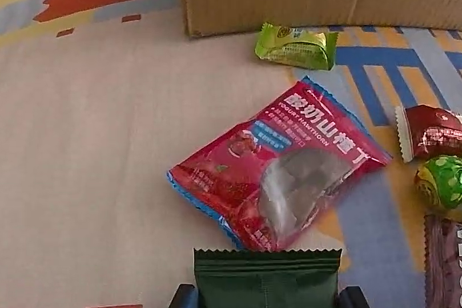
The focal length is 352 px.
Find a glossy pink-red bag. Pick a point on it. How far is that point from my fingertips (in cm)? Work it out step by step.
Where the fingertips would meet: pixel (268, 297), depth ~ 13.1 cm
Glossy pink-red bag: pixel (278, 172), depth ~ 13.4 cm
Ahead = object depth - fingertip depth = 13.4 - 13.1 = 0.3 cm
Right of the fingertips ~ 0.4 cm
Down from the fingertips ~ -4.8 cm
Distance = sqrt(ahead**2 + right**2 + down**2) = sqrt(0.3**2 + 0.4**2 + (-4.8)**2) = 4.8 cm
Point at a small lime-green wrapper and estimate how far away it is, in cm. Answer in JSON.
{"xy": [294, 47], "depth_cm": 17.3}
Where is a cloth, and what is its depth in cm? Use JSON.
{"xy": [16, 138], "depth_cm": 15.3}
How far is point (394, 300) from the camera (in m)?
0.129
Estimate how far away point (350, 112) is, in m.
0.154
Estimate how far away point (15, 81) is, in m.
0.172
